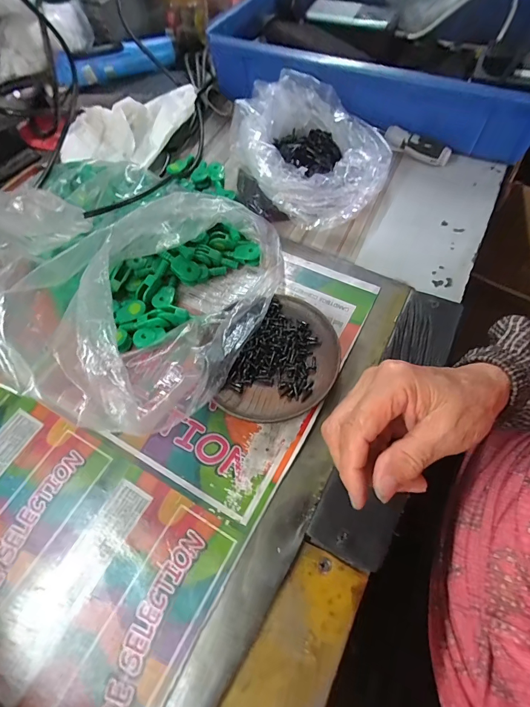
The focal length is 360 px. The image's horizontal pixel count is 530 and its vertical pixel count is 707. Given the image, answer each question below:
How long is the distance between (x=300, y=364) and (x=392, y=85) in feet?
1.178

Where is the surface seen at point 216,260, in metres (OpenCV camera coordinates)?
(-0.048, -0.092, 0.361)

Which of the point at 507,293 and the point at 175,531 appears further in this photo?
the point at 507,293

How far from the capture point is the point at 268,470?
0.873 ft

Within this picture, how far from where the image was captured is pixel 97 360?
0.772ft

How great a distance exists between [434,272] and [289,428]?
0.212 m

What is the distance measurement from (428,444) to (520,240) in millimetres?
484

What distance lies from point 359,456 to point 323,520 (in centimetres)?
6.6

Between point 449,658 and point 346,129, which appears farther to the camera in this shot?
point 346,129

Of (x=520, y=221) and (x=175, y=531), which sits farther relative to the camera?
(x=520, y=221)

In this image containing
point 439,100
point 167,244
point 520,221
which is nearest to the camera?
point 167,244

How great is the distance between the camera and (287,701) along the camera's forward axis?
205 millimetres

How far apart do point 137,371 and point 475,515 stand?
32.0 centimetres

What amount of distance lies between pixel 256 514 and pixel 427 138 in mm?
446

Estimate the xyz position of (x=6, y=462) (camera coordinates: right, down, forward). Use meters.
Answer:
(-0.201, 0.085, 0.284)

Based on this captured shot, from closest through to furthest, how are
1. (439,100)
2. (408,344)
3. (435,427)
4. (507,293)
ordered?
1. (435,427)
2. (408,344)
3. (439,100)
4. (507,293)

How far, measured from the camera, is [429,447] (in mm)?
204

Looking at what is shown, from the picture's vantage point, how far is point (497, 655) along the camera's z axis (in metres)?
0.248

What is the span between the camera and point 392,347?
301mm

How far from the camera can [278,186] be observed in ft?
1.200

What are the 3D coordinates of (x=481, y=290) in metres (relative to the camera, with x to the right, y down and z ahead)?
(0.351, -0.102, 0.589)

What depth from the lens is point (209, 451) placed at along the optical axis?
10.92 inches

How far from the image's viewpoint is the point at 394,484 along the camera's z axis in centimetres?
20.0
